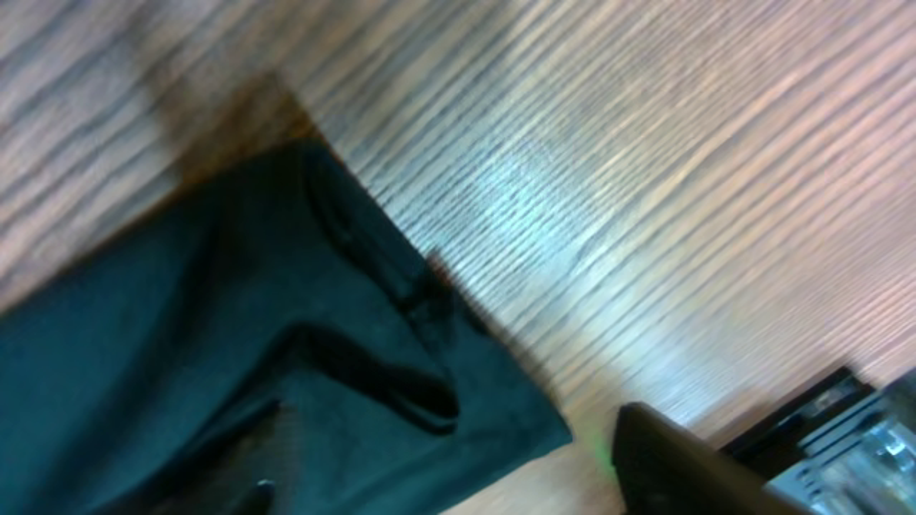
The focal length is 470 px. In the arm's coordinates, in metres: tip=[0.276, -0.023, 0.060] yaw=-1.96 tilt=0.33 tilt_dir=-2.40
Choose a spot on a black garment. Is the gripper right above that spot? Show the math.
Black garment: at (262, 308)
Spot straight below the gripper: (395, 261)
Offset right in the image ≈ -0.042 m
Offset up in the image ≈ -0.009 m
Image right, in the arm's axes = (cos(yaw), sin(yaw)) = (cos(-1.96), sin(-1.96)) = (-0.379, -0.925)
Image up, in the arm's axes = (-sin(yaw), cos(yaw)) = (0.925, -0.379)
Move = offset right · image right + offset up · image up = -0.042 · (-0.379, -0.925) + (-0.009) · (0.925, -0.379) = (0.008, 0.042) m
Target = tip + move = (0.276, -0.023) + (0.008, 0.042) = (0.284, 0.019) m
Distance to move = √(0.008² + 0.042²) = 0.043 m
Lined up (within 0.02 m)? 0.043 ≥ 0.02, so no
